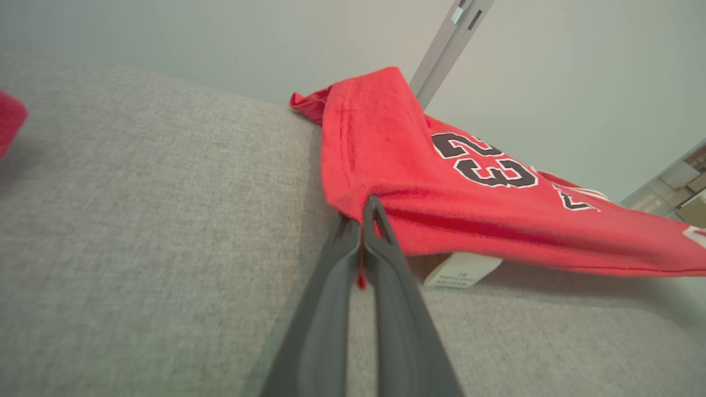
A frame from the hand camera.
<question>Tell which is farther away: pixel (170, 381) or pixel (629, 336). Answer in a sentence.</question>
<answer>That's pixel (629, 336).</answer>
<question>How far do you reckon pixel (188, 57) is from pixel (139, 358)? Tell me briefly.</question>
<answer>Estimated: 428 millimeters.</answer>
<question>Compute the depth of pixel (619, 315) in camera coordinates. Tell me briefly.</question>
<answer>178 millimeters or so.</answer>
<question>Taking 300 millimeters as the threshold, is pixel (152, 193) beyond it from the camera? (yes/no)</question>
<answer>no</answer>
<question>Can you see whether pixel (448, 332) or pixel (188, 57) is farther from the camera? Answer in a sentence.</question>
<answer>That would be pixel (188, 57).</answer>
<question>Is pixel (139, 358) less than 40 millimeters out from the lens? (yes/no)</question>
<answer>no</answer>
